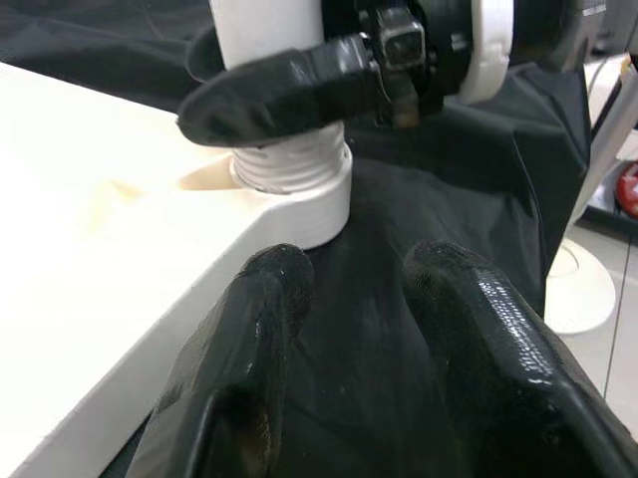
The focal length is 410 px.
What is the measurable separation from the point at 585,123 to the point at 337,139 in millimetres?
188

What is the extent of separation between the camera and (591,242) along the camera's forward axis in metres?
0.94

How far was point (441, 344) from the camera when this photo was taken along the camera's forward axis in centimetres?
7.5

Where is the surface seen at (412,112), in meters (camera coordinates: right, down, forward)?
(0.028, -0.042, 0.130)

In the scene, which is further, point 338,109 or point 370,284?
point 370,284

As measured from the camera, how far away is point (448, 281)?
74 mm

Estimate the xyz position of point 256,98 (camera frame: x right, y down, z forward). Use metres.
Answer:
(-0.020, -0.042, 0.118)

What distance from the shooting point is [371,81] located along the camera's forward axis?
11.9 centimetres

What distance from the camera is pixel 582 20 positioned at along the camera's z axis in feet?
0.39

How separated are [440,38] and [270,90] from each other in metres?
0.05

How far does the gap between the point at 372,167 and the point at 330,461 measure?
6.27 inches

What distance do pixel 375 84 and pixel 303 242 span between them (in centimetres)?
8.8

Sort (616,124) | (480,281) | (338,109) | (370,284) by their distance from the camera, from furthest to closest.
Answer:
(616,124), (370,284), (338,109), (480,281)

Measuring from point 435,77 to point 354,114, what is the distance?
0.088ft

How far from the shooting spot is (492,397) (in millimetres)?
60

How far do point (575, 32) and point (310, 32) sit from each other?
0.262 ft

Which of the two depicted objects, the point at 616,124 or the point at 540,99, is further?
the point at 616,124

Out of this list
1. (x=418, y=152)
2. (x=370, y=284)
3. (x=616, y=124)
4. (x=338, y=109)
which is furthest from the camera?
(x=616, y=124)

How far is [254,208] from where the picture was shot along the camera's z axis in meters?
0.17

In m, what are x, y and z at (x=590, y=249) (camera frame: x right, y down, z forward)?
(0.611, 0.018, 0.930)

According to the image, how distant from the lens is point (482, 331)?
0.06m

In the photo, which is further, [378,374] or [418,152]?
[418,152]

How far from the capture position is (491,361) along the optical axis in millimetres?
59
